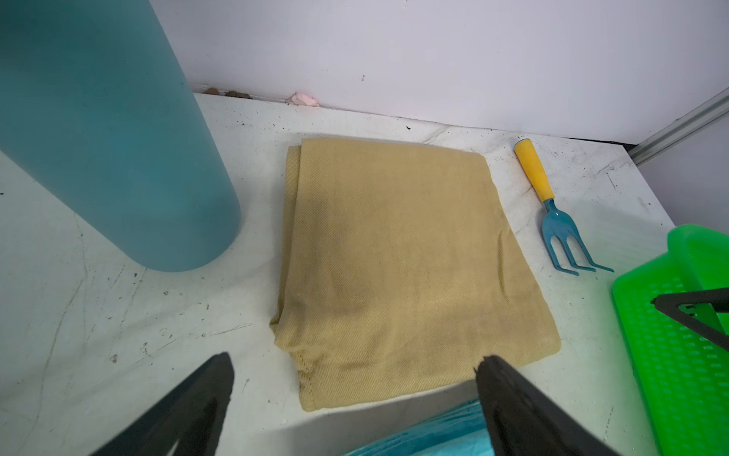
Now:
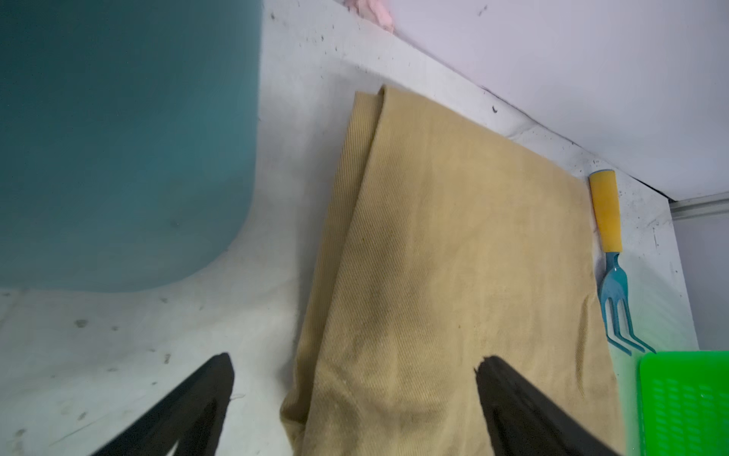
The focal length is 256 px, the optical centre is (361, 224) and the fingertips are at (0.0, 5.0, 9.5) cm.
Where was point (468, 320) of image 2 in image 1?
[388, 259]
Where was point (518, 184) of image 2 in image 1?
[417, 169]
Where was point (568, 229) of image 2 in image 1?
[473, 188]
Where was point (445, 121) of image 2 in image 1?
[346, 146]
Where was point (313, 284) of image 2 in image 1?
[281, 257]
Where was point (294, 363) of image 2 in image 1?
[276, 301]
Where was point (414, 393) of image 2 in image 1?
[345, 298]
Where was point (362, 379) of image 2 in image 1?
[310, 293]
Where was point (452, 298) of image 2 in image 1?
[370, 245]
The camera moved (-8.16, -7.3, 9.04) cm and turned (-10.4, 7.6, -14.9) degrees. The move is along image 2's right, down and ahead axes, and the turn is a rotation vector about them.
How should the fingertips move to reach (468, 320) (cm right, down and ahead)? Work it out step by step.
In image 1: (388, 259)
Lens distortion: small
With the camera's turn undone = (388, 259) rotated by (10.4, -7.6, 14.9) degrees = (350, 214)
Shift in x = 350 - 468 = -118 px
Pixels from centre = 350 - 361 = -11 px
Depth = (focal length * move right - pixels from centre * move ahead) / shift = (256 * (-8.16) - (-11) * 9.04) / (-118) = (-2088.96 - (-99.44)) / (-118) = -1989.52 / (-118) = 16.9 cm
Right of the camera: about 7.1 cm
Down from the camera: about 5.9 cm
Offset = (right, down, depth) - fingertips = (7.1, 5.9, 16.9) - (0.0, 5.0, 9.5) = (7.1, 0.9, 7.4) cm
Between the fingers? no
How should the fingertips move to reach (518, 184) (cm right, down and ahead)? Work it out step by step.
In image 1: (417, 169)
Lens distortion: small
With the camera's turn undone = (417, 169) rotated by (10.4, -7.6, 14.9) degrees = (403, 133)
Shift in x = 403 - 518 = -115 px
Pixels from centre = 403 - 361 = 42 px
Depth = (focal length * move right - pixels from centre * move ahead) / shift = (256 * (-8.16) - 42 * 9.04) / (-115) = (-2088.96 - 379.68) / (-115) = -2468.64 / (-115) = 21.5 cm
Right of the camera: about 13.3 cm
Down from the camera: about -3.2 cm
Offset = (right, down, depth) - fingertips = (13.3, -3.2, 21.5) - (0.0, 5.0, 9.5) = (13.3, -8.2, 12.0) cm
Between the fingers? no
